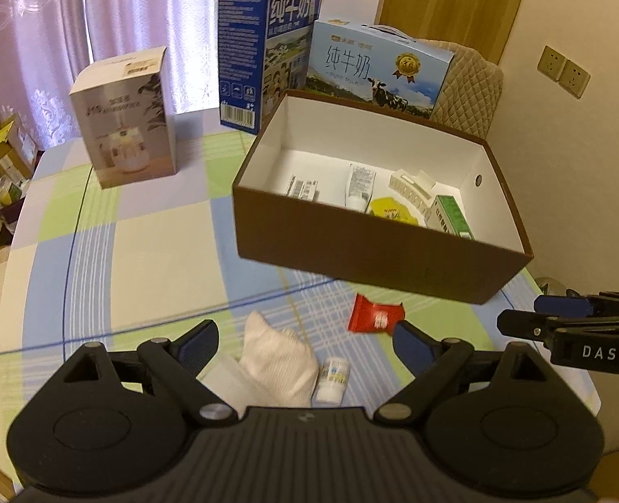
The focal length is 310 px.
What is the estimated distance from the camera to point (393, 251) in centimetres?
31.1

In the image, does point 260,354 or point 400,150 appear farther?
point 400,150

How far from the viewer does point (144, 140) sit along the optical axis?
37.4cm

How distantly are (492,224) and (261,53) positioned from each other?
434 millimetres

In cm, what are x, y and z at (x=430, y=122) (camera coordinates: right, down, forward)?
(19.0, -20.3, 42.3)

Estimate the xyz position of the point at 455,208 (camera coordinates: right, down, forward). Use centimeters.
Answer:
(20.7, -6.1, 39.6)

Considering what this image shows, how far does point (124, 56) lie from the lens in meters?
0.33

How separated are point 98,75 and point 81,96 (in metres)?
0.04

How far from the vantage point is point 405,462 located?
1.75 inches

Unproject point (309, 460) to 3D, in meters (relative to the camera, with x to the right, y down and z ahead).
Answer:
(0.000, 0.038, 0.046)

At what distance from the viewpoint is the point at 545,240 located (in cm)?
74.9

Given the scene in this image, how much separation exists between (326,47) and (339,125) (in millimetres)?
205

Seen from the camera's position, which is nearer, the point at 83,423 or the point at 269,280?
the point at 83,423

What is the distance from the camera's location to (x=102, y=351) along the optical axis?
3.01 inches

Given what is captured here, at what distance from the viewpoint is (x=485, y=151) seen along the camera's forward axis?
42.0 centimetres

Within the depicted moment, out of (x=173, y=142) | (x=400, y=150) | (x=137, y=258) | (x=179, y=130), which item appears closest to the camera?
(x=137, y=258)

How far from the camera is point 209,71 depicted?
1.20 m

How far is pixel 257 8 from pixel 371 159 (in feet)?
1.03

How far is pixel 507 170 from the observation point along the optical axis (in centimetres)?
83.6

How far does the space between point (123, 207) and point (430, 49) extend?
0.60 m

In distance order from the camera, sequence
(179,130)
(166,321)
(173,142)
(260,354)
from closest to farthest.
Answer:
(260,354) → (166,321) → (173,142) → (179,130)

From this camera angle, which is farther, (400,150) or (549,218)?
(549,218)

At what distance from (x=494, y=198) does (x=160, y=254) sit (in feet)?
1.54
